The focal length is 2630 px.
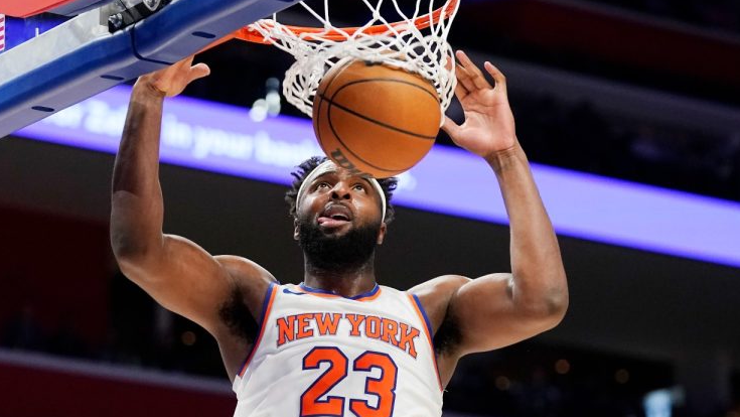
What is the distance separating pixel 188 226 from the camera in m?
26.0

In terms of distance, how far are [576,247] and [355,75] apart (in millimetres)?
18998

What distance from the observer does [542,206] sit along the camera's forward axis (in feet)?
25.0

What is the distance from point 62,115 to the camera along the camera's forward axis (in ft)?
66.8

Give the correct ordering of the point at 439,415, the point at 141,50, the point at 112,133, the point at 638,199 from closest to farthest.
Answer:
1. the point at 141,50
2. the point at 439,415
3. the point at 112,133
4. the point at 638,199

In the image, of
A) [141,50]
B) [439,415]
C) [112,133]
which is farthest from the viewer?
[112,133]

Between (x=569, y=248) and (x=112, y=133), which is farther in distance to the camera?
(x=569, y=248)

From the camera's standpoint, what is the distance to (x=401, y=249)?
26674 mm

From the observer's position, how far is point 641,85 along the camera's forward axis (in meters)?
27.9

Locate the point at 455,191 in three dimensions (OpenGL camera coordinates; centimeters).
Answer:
(75, 15, -2313)

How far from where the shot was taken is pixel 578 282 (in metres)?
28.4

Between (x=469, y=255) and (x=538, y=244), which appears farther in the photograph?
(x=469, y=255)

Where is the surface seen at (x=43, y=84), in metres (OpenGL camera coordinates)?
(-0.84, 0.32, -6.76)

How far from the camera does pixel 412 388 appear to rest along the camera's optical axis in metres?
7.47

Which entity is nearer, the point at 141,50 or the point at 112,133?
the point at 141,50

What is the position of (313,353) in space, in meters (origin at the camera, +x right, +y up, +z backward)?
(-0.16, -0.41, -7.44)

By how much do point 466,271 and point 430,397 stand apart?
21.0 metres

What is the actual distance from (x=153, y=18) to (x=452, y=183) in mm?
16805

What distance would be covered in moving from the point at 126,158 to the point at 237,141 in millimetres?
14690

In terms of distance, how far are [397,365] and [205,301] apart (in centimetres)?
59

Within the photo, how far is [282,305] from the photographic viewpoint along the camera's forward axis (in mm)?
7730

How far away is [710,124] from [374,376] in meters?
23.0

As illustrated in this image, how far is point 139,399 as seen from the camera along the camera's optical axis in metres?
20.5
